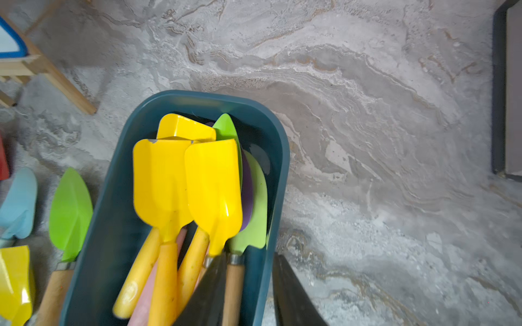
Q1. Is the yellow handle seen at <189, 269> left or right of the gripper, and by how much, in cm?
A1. Looks like 6.1 centimetres left.

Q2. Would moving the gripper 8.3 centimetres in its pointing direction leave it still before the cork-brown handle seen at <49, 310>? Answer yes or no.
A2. No

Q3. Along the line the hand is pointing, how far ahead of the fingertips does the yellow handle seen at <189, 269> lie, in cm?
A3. About 5.3 centimetres.

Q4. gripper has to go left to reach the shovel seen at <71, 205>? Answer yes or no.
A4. Yes

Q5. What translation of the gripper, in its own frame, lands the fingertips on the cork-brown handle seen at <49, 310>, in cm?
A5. Go 22.6 centimetres left, 14.4 centimetres down and 4.8 centimetres forward.

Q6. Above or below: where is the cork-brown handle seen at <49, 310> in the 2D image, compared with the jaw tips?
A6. In the 2D image, the cork-brown handle seen at <49, 310> is below the jaw tips.

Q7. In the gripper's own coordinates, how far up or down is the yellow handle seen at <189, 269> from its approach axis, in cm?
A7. The TCP, moving up or down in the gripper's frame to center on the yellow handle seen at <189, 269>, needs to go 8.3 centimetres down.

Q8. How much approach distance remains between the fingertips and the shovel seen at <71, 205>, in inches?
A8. Still 5.1 inches.

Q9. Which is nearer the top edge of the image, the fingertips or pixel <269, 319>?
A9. The fingertips are closer to the top edge than pixel <269, 319>.

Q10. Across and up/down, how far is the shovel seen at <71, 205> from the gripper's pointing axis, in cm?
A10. In the end effector's frame, pointing the fingers straight at the shovel seen at <71, 205> calls for a shift of 24.2 centimetres left and 7.2 centimetres down.

